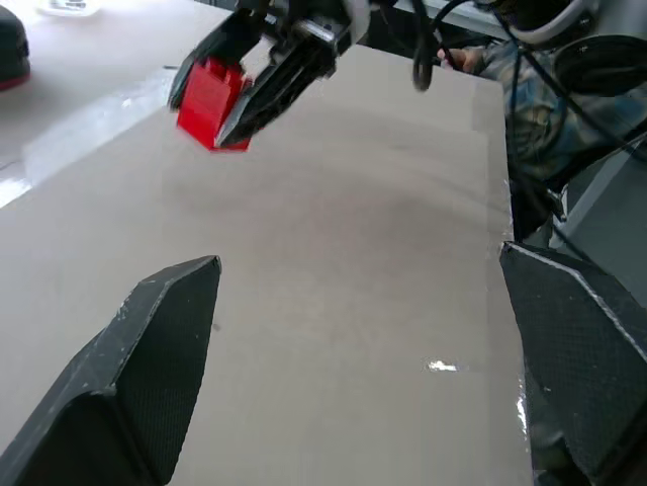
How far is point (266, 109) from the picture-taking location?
23.8cm

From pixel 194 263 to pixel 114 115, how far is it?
330mm

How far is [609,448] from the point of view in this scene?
6.2cm

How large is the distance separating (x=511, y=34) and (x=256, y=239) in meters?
0.238

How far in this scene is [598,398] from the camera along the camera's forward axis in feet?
0.214

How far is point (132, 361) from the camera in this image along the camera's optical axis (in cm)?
6.0

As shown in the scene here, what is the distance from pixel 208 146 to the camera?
0.241m

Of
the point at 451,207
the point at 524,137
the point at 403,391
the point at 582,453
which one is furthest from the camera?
the point at 524,137

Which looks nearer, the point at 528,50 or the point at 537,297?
the point at 537,297

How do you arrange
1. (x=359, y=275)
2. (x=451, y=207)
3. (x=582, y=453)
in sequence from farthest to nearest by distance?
(x=451, y=207), (x=359, y=275), (x=582, y=453)

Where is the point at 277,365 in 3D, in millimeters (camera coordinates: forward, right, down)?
(196, -23, 59)

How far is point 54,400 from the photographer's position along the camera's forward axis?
5.5 centimetres

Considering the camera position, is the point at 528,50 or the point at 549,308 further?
the point at 528,50

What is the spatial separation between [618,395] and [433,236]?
0.233m

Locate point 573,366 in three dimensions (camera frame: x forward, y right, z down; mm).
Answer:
(72, 45, 22)

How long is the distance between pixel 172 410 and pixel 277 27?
9.21 inches

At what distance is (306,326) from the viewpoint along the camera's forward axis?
0.216 metres

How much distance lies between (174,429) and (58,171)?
0.286 m

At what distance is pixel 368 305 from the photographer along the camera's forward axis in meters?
0.233

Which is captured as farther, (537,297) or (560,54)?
(560,54)

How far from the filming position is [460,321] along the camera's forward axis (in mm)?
233

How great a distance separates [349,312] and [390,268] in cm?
4.8

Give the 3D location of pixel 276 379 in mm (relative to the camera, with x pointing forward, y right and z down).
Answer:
(191, -23, 65)
